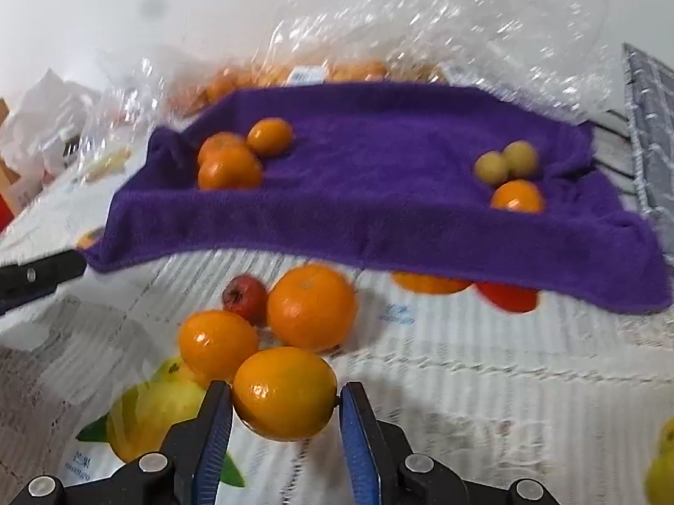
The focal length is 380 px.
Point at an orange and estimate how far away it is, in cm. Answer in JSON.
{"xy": [283, 394], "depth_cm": 11.1}
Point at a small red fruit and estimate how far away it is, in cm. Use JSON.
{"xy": [244, 296], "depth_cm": 17.8}
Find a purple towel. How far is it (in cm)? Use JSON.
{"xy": [371, 199], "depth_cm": 17.8}
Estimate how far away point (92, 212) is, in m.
0.32
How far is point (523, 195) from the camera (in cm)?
17.0
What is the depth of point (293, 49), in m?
0.41
